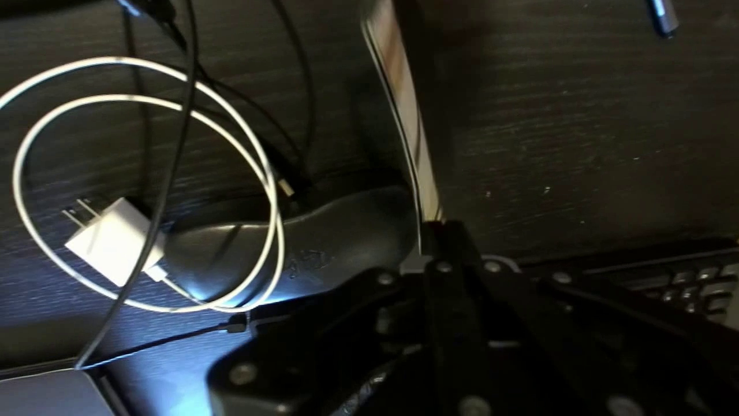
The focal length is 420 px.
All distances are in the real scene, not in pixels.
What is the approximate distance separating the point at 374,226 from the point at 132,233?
153 millimetres

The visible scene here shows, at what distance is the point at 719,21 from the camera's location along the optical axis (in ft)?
0.943

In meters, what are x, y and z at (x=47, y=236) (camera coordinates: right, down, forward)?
(-0.215, 0.018, 0.280)

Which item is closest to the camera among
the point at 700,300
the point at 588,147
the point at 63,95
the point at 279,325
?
the point at 279,325

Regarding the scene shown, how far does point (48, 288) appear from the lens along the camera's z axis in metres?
0.301

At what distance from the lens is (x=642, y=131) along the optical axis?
0.321 metres

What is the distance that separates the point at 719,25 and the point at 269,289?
353 millimetres

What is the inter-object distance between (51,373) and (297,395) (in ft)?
1.177

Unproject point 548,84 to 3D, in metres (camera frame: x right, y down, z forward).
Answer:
(0.119, -0.085, 0.287)

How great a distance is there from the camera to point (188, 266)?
0.276 meters

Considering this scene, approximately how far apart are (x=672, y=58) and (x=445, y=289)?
0.953 feet

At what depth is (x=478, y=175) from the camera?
1.031ft

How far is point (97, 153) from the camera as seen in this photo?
0.848 feet

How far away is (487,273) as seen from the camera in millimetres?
126

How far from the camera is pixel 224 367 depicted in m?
0.087

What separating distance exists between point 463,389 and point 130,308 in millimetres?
325

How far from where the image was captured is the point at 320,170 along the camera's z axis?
290mm

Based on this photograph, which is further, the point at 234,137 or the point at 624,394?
the point at 234,137

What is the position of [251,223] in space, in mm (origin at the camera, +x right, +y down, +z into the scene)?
(-76, 9, 266)

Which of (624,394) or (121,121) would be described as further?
(121,121)

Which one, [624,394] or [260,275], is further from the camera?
[260,275]

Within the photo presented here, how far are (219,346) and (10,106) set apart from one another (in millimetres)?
226

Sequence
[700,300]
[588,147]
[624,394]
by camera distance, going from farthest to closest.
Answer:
[700,300], [588,147], [624,394]
